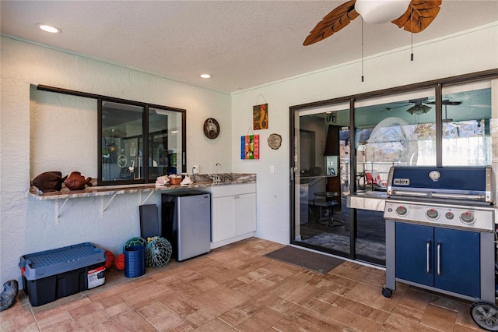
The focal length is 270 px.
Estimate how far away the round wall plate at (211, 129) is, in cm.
463.3
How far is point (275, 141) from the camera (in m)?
4.383
